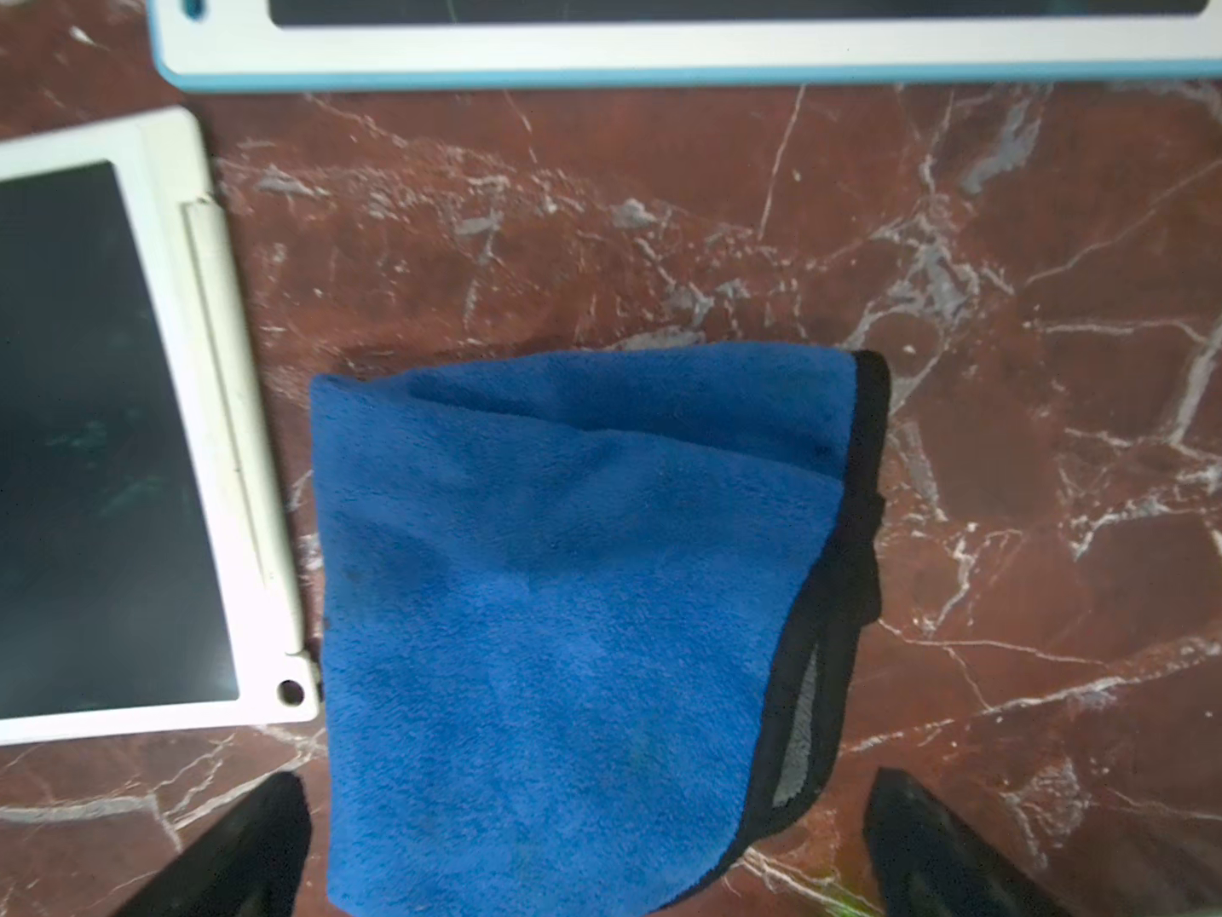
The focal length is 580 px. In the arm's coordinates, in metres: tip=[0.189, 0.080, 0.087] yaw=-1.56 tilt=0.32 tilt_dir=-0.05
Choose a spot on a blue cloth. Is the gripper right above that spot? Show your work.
Blue cloth: pixel (577, 514)
Going straight down, the gripper lands at: (583, 641)
Offset right in the picture ≈ -0.002 m
Offset up in the picture ≈ 0.034 m
Picture right, in the arm's axes = (cos(yaw), sin(yaw)) = (cos(-1.56), sin(-1.56)) = (0.011, -1.000)
Picture up, in the arm's axes = (-sin(yaw), cos(yaw)) = (1.000, 0.011)
Move = offset right × picture right + offset up × picture up = -0.002 × (0.011, -1.000) + 0.034 × (1.000, 0.011) = (0.034, 0.002) m
Target = tip + move = (0.189, 0.080) + (0.034, 0.002) = (0.223, 0.082) m
Length of the move = √(0.034² + 0.002²) = 0.034 m
Lined up (within 0.02 m)? 0.034 ≥ 0.02, so no
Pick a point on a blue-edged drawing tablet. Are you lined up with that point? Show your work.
Blue-edged drawing tablet: pixel (248, 27)
Going straight down, the gripper lands at: (583, 641)
Offset right in the picture ≈ -0.083 m
Offset up in the picture ≈ 0.144 m
Picture right, in the arm's axes = (cos(yaw), sin(yaw)) = (cos(-1.56), sin(-1.56)) = (0.011, -1.000)
Picture up, in the arm's axes = (-sin(yaw), cos(yaw)) = (1.000, 0.011)
Move = offset right × picture right + offset up × picture up = -0.083 × (0.011, -1.000) + 0.144 × (1.000, 0.011) = (0.143, 0.085) m
Target = tip + move = (0.189, 0.080) + (0.143, 0.085) = (0.332, 0.165) m
Length of the move = √(0.143² + 0.085²) = 0.166 m
Lined up (within 0.02 m)? 0.166 ≥ 0.02, so no
